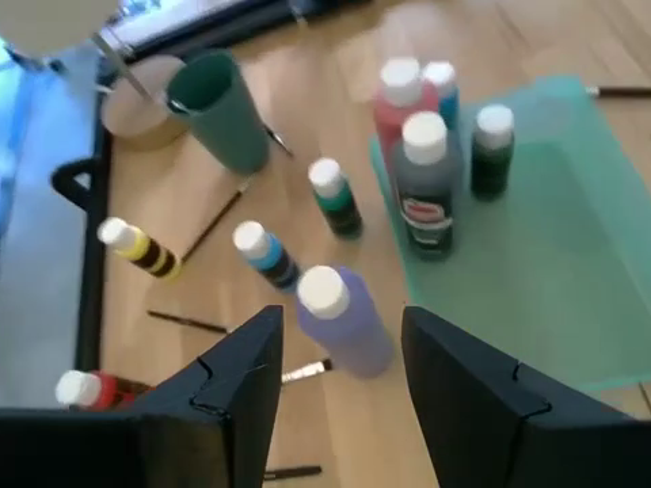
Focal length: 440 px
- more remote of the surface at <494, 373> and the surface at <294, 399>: the surface at <294, 399>
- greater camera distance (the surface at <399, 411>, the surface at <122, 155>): the surface at <122, 155>
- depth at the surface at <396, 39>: 55.4 cm
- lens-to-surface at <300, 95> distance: 55.6 cm
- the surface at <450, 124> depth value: 41.9 cm
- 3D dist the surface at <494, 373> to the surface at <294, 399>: 34.9 cm
